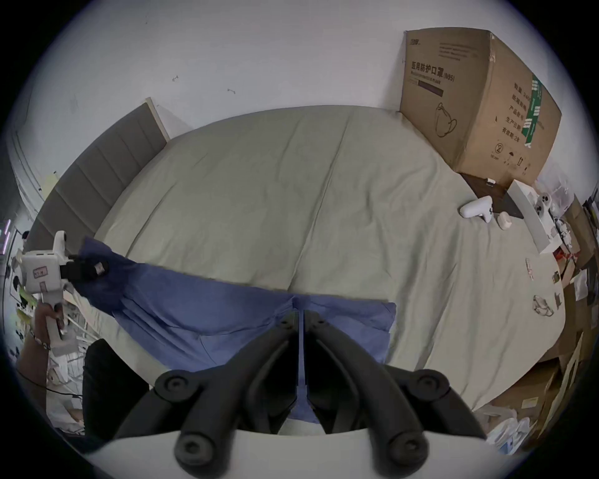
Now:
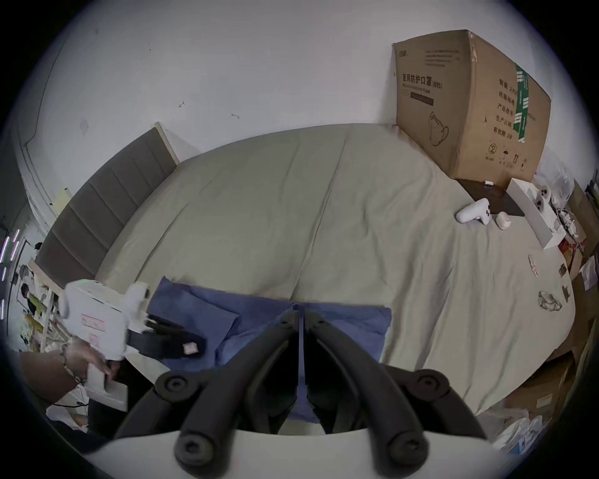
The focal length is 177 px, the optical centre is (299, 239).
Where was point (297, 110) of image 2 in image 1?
[297, 89]
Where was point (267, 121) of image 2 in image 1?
[264, 98]
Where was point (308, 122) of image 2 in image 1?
[308, 101]
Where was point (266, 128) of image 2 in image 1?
[263, 105]
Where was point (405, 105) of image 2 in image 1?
[412, 92]
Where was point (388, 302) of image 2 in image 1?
[392, 296]
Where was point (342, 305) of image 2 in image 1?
[344, 298]
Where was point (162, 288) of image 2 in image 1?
[149, 274]
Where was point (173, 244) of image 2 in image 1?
[161, 225]
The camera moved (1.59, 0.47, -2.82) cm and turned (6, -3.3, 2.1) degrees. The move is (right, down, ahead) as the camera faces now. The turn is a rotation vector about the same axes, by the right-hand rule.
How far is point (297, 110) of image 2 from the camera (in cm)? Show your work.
In image 1: (297, 89)
Lens distortion: too large to triangulate
Estimated depth ≈ 81.0 cm
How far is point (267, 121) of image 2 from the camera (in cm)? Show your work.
In image 1: (264, 98)
Lens distortion: too large to triangulate
Estimated depth ≈ 86.7 cm
